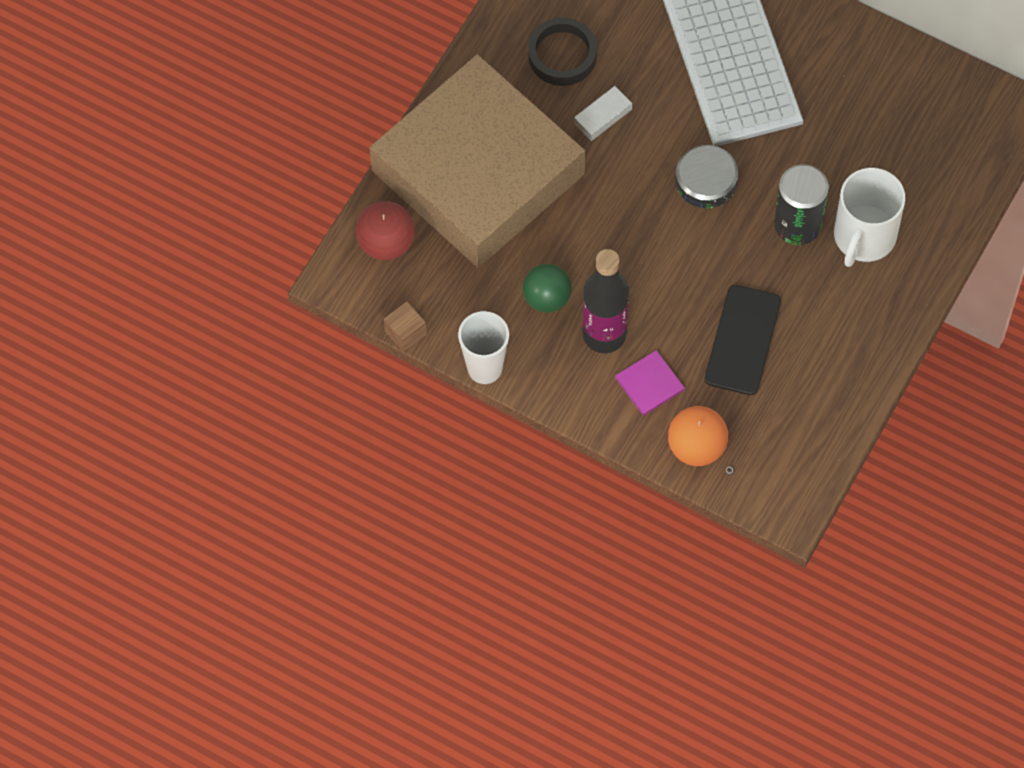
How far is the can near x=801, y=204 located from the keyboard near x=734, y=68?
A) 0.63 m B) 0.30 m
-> B)
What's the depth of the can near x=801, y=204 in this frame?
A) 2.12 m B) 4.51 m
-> B)
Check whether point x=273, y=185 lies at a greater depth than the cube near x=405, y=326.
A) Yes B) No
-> A)
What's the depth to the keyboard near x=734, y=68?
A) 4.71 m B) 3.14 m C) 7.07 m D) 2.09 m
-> A)
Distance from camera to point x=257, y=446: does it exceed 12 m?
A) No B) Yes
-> A)
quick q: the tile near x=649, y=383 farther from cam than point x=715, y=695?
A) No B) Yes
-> A)
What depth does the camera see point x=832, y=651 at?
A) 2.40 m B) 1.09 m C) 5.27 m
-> C)
